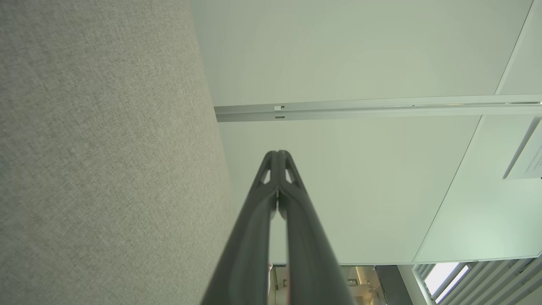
- The spot at pixel [111, 115] is how far from the camera? (in m) Leave out the unit.
= 0.159
- Quick one: depth of the spot at pixel [305, 24]? (in m) Leave out the unit.
= 0.604
- Determine whether the spot at pixel [218, 39] or the spot at pixel [410, 240] is closer to the camera.
= spot at pixel [218, 39]
- Report the depth value at the spot at pixel [416, 223]. (in m) Leave out the unit.
= 0.986
- Depth estimate for the spot at pixel [181, 129], please. (in m) Leave out the unit.
= 0.266
- Report the depth value at the spot at pixel [409, 197]. (in m) Leave out the unit.
= 0.906
